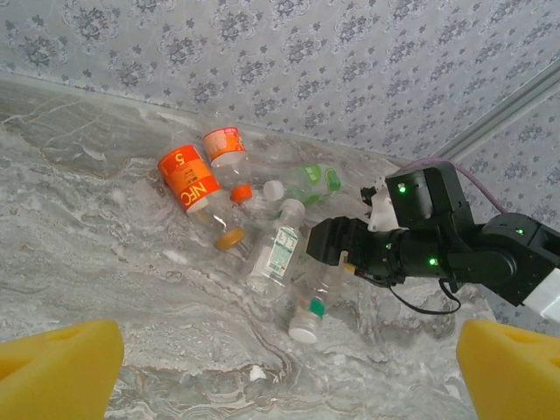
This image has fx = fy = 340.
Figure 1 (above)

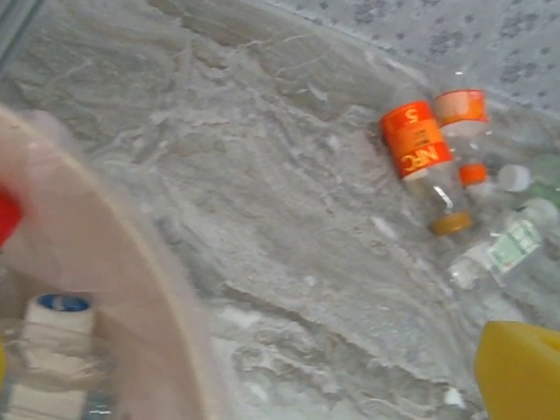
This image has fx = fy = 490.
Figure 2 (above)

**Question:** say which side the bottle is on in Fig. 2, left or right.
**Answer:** right

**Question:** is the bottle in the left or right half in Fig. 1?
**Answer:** left

